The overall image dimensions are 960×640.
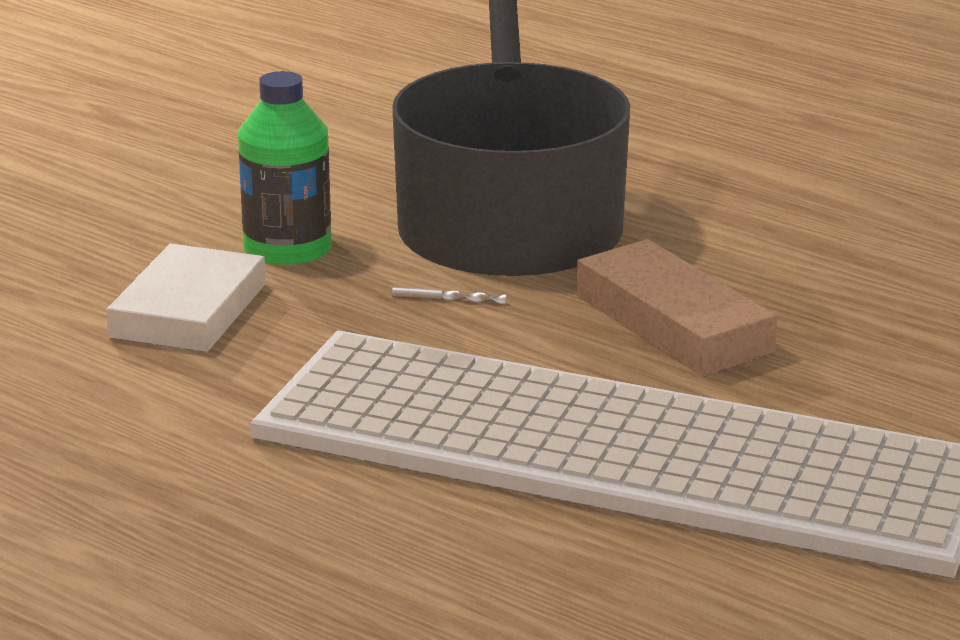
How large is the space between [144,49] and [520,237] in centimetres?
54.6

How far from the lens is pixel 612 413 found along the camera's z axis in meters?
1.456

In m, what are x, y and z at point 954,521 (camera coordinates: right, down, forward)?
(0.270, 0.115, 1.349)

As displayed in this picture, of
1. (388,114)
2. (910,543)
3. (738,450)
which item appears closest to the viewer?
(910,543)

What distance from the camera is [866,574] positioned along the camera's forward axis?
1.326 metres

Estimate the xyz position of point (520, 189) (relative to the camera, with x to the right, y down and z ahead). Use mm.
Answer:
(28, -90, 1628)

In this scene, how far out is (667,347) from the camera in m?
1.554

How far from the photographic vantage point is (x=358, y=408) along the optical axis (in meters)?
1.458

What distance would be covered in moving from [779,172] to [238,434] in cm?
55.2

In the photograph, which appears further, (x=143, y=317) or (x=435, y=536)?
(x=143, y=317)

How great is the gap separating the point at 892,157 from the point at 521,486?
1.907 feet

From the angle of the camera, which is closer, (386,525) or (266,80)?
(386,525)

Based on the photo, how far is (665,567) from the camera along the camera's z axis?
1.332 meters

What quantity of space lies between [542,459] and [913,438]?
22.5 cm

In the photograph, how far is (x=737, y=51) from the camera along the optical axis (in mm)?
2049

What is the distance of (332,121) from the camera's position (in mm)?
1909

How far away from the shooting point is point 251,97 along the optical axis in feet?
6.412

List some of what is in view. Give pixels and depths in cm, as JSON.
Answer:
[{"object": "bottle", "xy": [284, 175], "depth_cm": 164.4}, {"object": "pot", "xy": [510, 189], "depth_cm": 162.7}]
